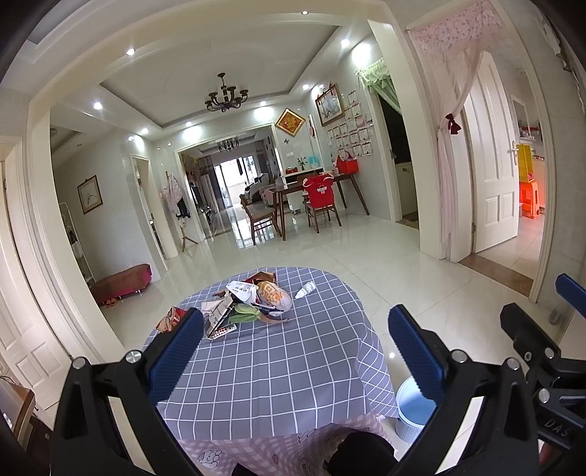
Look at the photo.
the depth at the grey checked tablecloth located at <271, 366>? (Unit: m) Answer: roughly 0.35 m
What's the camera depth reading for the surface at <387, 343>? (Unit: m) Answer: roughly 1.13 m
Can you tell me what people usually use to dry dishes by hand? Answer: A tea towel
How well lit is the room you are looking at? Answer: Brightly lit
How far do you reckon the grey checked tablecloth located at <271, 366> is from the spot located at <306, 290>? (Unit: m) Answer: roughly 0.24 m
What's the camera depth reading for the spot located at <306, 290>? (Unit: m) Answer: roughly 0.55 m
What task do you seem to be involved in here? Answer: Possibly sorting or clearing items on a table
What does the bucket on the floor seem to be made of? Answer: Plastic
